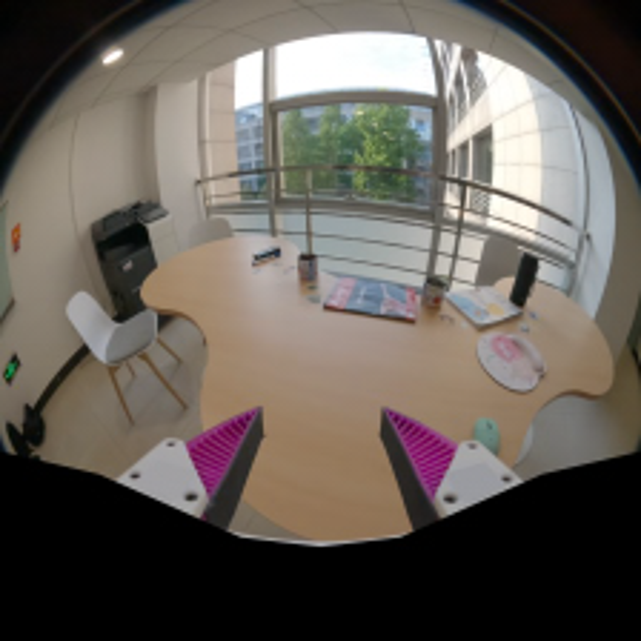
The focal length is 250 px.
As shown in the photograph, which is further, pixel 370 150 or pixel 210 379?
pixel 370 150

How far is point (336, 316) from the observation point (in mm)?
724

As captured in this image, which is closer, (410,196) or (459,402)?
(459,402)

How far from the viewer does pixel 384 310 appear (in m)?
0.726

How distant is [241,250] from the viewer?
4.067 ft

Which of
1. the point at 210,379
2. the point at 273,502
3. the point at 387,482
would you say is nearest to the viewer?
the point at 273,502

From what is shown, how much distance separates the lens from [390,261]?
2119 millimetres

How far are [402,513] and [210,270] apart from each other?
1.125 meters

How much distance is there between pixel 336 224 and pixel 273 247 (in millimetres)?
1084

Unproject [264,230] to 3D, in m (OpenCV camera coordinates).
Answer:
(-0.595, -0.946, 2.496)

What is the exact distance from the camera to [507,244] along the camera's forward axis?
4.096ft

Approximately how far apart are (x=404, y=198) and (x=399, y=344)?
1668mm

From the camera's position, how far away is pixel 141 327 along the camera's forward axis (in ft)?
3.933

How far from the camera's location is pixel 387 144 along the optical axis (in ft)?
5.182

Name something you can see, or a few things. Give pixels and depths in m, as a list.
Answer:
- round pink mat [510, 359]: 0.528 m
- big round tan wood worktop [287, 359]: 0.587 m

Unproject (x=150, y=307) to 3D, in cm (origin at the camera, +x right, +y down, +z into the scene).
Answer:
(-68.4, -4.8, 83.4)

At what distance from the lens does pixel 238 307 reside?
0.780 m

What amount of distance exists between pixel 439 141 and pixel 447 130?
0.476 ft
